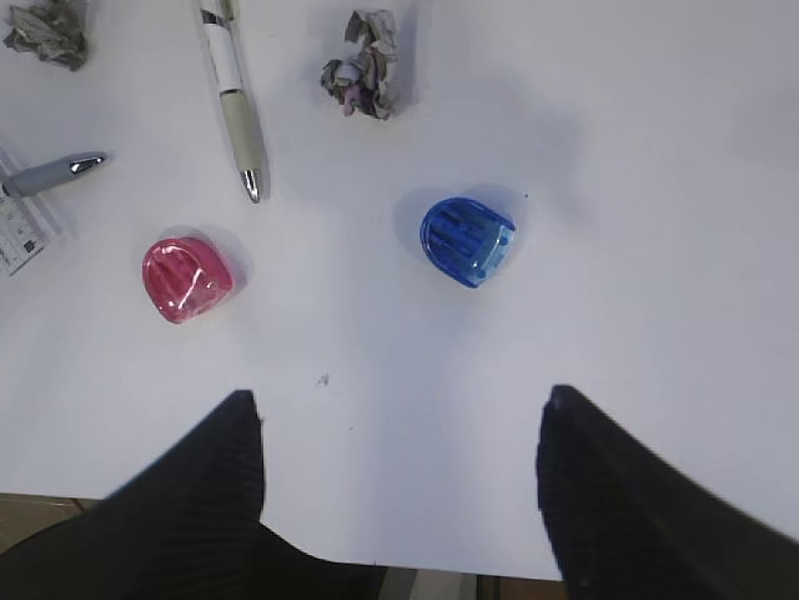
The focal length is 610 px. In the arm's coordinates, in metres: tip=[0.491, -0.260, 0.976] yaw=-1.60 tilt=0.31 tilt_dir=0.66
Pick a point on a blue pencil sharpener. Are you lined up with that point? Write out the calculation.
Blue pencil sharpener: at (465, 236)
Spot straight below the gripper: (460, 264)
Offset right in the picture ≈ 0.002 m
Offset up in the picture ≈ 0.012 m
Picture right, in the arm's axes = (cos(yaw), sin(yaw)) = (cos(-1.60), sin(-1.60)) = (-0.029, -1.000)
Picture up, in the arm's axes = (-sin(yaw), cos(yaw)) = (1.000, -0.029)
Move = offset right × picture right + offset up × picture up = 0.002 × (-0.029, -1.000) + 0.012 × (1.000, -0.029) = (0.012, -0.002) m
New position = tip + move = (0.491, -0.260) + (0.012, -0.002) = (0.503, -0.262) m
Distance to move = √(0.012² + (-0.002)²) = 0.012 m
Lined up (within 0.02 m)? 0.012 < 0.02, so yes
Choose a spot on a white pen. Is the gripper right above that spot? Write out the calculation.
White pen: at (242, 128)
Spot straight below the gripper: (460, 264)
Offset right in the picture ≈ -0.109 m
Offset up in the picture ≈ 0.062 m
Picture right, in the arm's axes = (cos(yaw), sin(yaw)) = (cos(-1.60), sin(-1.60)) = (-0.029, -1.000)
Picture up, in the arm's axes = (-sin(yaw), cos(yaw)) = (1.000, -0.029)
Move = offset right × picture right + offset up × picture up = -0.109 × (-0.029, -1.000) + 0.062 × (1.000, -0.029) = (0.065, 0.107) m
New position = tip + move = (0.491, -0.260) + (0.065, 0.107) = (0.556, -0.153) m
Distance to move = √(0.065² + 0.107²) = 0.125 m
Lined up (within 0.02 m)? 0.125 ≥ 0.02, so no
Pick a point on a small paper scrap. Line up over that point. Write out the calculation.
Small paper scrap: at (356, 80)
Spot straight below the gripper: (460, 264)
Offset right in the picture ≈ -0.048 m
Offset up in the picture ≈ 0.082 m
Picture right, in the arm's axes = (cos(yaw), sin(yaw)) = (cos(-1.60), sin(-1.60)) = (-0.029, -1.000)
Picture up, in the arm's axes = (-sin(yaw), cos(yaw)) = (1.000, -0.029)
Move = offset right × picture right + offset up × picture up = -0.048 × (-0.029, -1.000) + 0.082 × (1.000, -0.029) = (0.083, 0.046) m
New position = tip + move = (0.491, -0.260) + (0.083, 0.046) = (0.574, -0.214) m
Distance to move = √(0.083² + 0.046²) = 0.095 m
Lined up before the move (within 0.02 m)? 0.095 ≥ 0.02, so no
